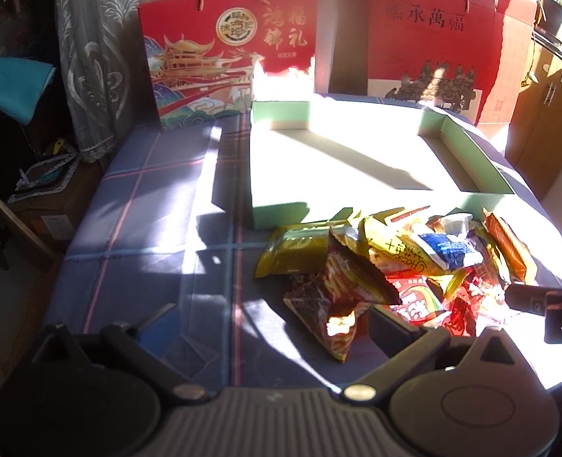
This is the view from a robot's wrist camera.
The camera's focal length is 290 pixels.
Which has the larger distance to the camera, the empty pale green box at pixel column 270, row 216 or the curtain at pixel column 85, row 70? The curtain.
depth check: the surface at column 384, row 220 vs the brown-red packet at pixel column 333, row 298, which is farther The surface at column 384, row 220.
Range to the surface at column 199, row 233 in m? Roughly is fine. 0.33 m.
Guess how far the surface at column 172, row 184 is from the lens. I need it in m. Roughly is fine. 0.40 m.
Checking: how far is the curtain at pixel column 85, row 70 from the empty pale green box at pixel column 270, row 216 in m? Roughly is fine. 0.59 m.
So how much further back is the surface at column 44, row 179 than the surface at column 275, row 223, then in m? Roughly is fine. 0.35 m.
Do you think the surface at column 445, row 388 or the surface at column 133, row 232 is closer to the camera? The surface at column 445, row 388.
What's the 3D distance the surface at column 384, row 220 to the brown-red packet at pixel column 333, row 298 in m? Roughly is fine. 0.14 m.
